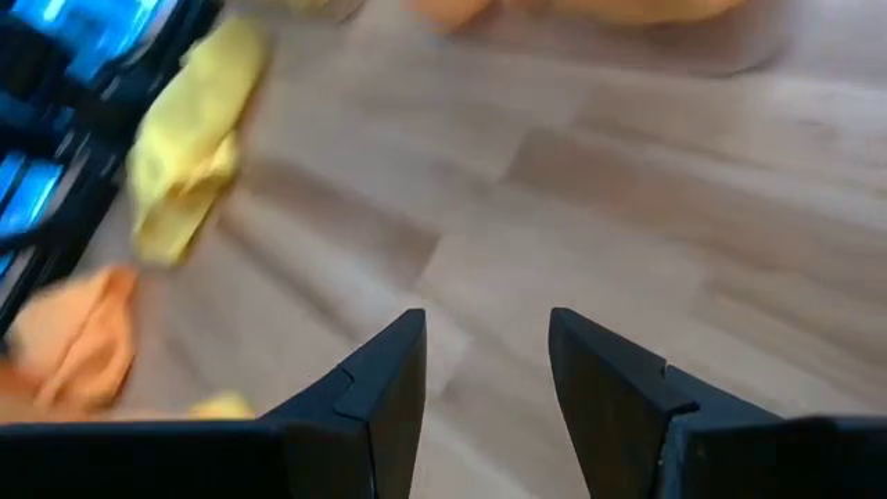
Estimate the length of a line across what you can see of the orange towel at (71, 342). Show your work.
True size ≈ 12.1 cm
Edges: (70, 408), (73, 280)
Apparent size = √((73 - 70)² + (408 - 280)²) = 128 px
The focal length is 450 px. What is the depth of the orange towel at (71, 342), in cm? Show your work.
Depth = focal length · true size / apparent size = 450 · 12.1 / 128 = 42.5 cm
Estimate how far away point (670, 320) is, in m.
0.200
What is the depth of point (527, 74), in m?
0.280
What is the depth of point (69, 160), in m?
0.622
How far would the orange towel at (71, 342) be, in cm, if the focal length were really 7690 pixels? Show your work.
Depth = focal length · true size / apparent size = 7690 · 12.1 / 128 = 726.9 cm
